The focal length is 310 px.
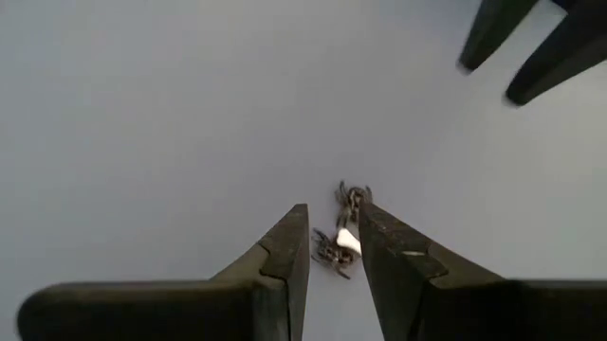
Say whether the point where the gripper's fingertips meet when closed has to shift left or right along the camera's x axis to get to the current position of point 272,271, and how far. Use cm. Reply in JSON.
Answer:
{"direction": "left", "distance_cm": 1.7}

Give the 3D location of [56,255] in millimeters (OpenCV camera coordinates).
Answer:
(-110, 38, 135)

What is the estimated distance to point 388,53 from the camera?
0.816 ft

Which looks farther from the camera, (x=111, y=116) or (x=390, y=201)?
(x=390, y=201)

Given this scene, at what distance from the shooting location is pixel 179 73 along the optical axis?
0.615 feet

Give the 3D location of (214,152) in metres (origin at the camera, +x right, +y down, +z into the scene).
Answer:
(-0.050, -0.010, 0.174)

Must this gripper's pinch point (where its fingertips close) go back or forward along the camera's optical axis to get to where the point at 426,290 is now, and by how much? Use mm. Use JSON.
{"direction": "back", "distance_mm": 51}

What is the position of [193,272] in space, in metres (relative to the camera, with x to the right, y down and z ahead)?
(-0.053, 0.049, 0.148)

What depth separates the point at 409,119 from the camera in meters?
0.227

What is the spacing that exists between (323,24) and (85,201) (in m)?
0.200

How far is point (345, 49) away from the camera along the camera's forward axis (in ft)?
0.775

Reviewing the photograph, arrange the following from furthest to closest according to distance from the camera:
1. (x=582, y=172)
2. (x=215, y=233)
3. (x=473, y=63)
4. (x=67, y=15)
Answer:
(x=582, y=172), (x=67, y=15), (x=215, y=233), (x=473, y=63)

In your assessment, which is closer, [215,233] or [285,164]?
[215,233]

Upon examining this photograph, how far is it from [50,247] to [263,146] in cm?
11.2

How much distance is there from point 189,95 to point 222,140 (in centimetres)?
3.5

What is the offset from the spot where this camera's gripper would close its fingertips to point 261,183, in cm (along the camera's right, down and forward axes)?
(-3.5, -1.1, 6.6)

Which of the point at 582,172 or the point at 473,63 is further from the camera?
the point at 582,172

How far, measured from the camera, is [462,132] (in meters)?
0.238

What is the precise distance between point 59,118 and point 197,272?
0.107 meters

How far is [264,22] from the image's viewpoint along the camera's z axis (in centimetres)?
22.3

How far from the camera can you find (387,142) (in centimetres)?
21.3

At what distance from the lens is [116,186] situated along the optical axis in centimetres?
15.3

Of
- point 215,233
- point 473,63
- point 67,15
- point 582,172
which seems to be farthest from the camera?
point 582,172

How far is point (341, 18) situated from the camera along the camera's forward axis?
0.818 feet

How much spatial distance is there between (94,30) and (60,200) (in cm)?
10.6

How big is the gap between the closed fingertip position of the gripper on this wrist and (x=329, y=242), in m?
0.067

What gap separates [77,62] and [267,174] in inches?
4.92
